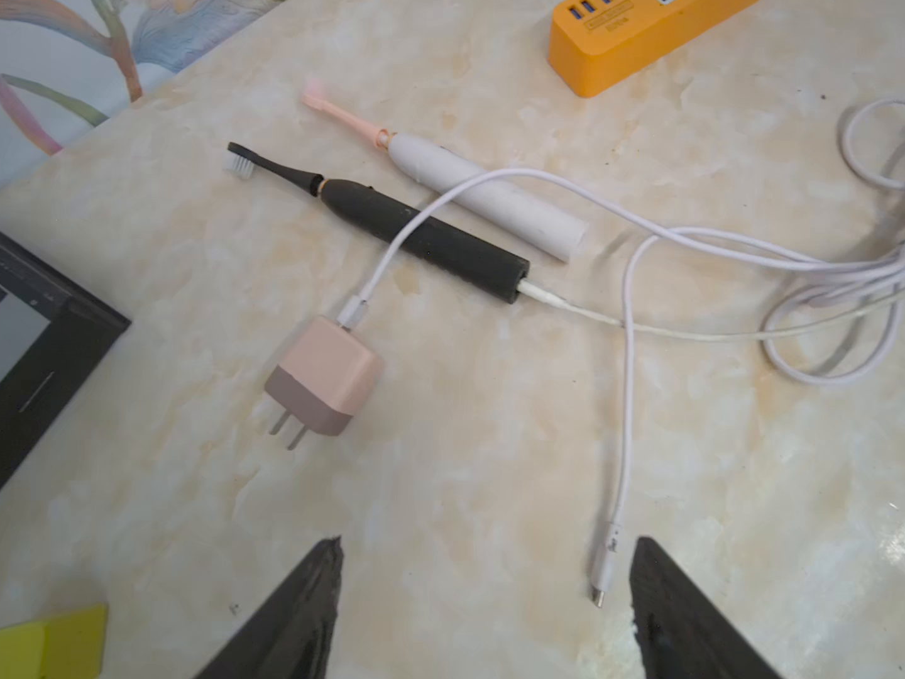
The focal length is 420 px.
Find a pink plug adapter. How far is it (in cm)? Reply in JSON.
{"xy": [325, 375], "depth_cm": 20.9}
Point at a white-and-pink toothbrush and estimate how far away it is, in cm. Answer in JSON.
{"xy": [484, 195], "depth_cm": 24.5}
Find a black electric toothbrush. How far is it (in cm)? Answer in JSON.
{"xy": [425, 246], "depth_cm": 23.5}
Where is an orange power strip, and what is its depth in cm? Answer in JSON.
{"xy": [641, 28], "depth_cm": 26.0}
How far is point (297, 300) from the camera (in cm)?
25.4
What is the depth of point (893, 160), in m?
0.25
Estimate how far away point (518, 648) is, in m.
0.19
